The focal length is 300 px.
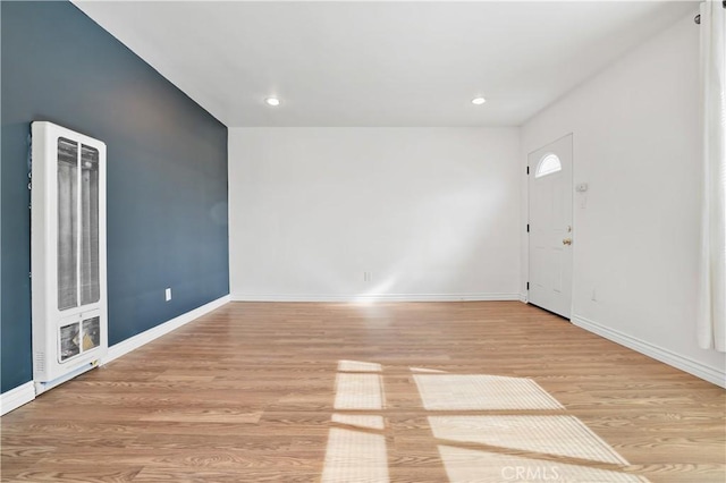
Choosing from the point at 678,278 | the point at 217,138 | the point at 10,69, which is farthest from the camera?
the point at 217,138

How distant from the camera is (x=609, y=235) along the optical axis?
2.99m

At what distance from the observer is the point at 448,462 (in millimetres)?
1369

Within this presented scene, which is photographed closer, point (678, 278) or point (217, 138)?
point (678, 278)

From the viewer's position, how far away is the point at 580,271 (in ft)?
11.1

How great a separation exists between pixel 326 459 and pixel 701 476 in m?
1.60

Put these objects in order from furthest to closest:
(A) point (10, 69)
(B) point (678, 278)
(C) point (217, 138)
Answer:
1. (C) point (217, 138)
2. (B) point (678, 278)
3. (A) point (10, 69)

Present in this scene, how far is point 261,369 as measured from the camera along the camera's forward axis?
2.35 meters

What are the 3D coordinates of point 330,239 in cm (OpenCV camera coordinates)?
(-51, -3, 479)

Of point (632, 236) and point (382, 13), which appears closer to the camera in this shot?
point (382, 13)

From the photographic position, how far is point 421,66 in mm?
2975

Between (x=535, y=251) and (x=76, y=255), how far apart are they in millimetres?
4963

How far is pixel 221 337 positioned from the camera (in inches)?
122

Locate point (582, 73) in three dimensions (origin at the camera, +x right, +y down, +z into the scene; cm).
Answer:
(225, -173, 312)

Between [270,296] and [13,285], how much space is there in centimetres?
310

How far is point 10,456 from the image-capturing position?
1.40m

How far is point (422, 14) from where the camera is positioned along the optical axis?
2.26 m

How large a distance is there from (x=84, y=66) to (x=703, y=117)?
4443mm

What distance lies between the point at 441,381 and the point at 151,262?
289 cm

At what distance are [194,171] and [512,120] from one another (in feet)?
14.6

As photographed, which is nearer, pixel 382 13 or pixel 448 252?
pixel 382 13

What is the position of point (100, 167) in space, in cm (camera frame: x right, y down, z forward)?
(-199, -56, 230)

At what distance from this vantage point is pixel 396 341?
2.97m
